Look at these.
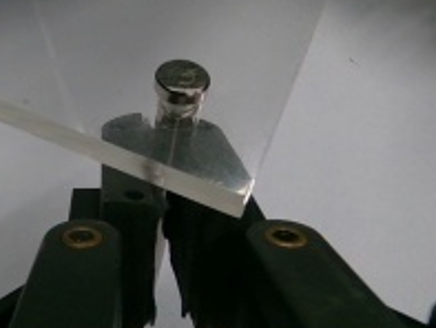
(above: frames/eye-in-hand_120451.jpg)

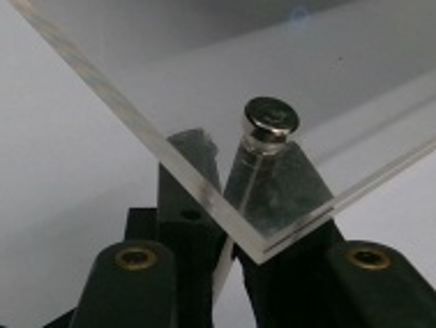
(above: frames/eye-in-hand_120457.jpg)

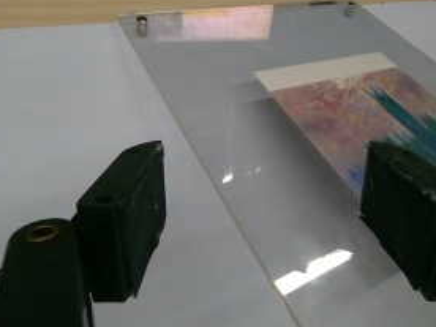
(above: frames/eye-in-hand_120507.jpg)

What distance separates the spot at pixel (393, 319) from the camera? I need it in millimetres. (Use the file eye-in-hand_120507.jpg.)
193
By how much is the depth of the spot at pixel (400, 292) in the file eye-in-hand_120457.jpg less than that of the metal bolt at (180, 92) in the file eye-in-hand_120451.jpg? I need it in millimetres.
22
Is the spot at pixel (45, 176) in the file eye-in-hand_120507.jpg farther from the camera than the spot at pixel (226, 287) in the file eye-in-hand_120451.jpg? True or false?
True.
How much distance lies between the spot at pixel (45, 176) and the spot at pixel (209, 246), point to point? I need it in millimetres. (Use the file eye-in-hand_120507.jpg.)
98
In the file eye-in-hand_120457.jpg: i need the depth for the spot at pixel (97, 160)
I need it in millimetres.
141
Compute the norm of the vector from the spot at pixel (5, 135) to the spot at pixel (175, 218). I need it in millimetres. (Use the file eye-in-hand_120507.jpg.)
106
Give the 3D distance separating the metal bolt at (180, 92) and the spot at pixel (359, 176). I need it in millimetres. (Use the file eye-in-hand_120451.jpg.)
120
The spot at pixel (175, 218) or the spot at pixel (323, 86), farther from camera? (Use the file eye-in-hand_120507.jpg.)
spot at pixel (323, 86)
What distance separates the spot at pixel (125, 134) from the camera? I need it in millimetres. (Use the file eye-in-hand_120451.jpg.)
87
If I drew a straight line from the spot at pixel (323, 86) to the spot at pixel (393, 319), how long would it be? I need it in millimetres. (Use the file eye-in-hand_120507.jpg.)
157
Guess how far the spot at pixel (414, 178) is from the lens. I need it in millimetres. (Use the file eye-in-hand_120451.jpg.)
204
